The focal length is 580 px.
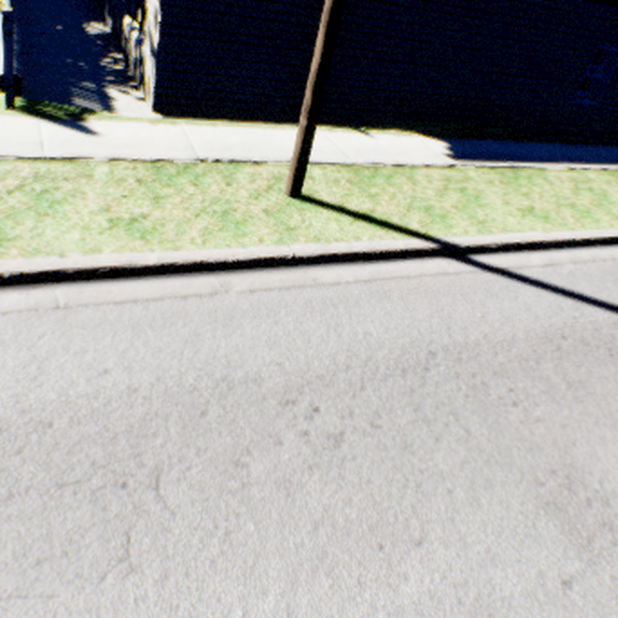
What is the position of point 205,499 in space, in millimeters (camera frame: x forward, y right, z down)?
(3617, -608, 1083)

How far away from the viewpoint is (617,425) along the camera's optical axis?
4917mm

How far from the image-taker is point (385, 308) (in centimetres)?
554

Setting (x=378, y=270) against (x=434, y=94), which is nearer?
(x=378, y=270)

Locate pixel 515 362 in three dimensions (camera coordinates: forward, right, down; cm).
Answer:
(530, 185, 44)

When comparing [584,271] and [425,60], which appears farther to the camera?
[425,60]

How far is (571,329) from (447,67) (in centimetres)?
891

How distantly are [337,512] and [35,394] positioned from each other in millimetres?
2076

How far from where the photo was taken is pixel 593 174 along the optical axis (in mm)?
9838

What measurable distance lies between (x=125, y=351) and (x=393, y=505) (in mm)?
2159

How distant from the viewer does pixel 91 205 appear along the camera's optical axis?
222 inches

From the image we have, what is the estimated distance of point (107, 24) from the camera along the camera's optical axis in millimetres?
15159

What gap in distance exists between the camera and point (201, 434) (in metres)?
3.97

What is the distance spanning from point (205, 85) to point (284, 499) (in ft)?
29.9

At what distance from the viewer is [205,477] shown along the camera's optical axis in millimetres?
3727

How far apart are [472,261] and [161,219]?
350 centimetres

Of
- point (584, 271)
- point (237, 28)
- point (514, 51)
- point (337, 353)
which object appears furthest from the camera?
point (514, 51)

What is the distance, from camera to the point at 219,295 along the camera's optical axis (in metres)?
5.16

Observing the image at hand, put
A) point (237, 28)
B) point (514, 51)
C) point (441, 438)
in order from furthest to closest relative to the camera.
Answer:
point (514, 51)
point (237, 28)
point (441, 438)

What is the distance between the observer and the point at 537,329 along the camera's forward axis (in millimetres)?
5794

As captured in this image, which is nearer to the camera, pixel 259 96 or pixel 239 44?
pixel 239 44

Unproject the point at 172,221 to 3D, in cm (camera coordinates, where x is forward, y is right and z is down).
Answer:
(573, -137, -90)

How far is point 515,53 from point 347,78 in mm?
4551
